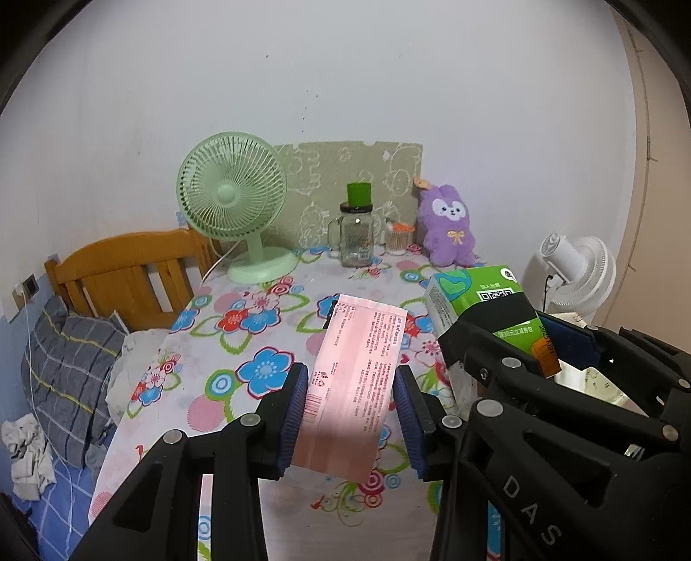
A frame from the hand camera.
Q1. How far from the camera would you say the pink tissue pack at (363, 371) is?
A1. ~4.7 inches

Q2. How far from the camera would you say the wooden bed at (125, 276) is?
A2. ~26.0 inches

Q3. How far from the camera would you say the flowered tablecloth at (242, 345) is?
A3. ~15.4 inches

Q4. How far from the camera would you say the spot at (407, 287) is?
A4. ~20.6 inches

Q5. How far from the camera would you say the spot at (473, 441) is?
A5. ~2.0 inches

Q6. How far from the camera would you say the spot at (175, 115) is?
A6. ~18.1 inches

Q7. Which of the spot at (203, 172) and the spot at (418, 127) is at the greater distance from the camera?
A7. the spot at (418, 127)

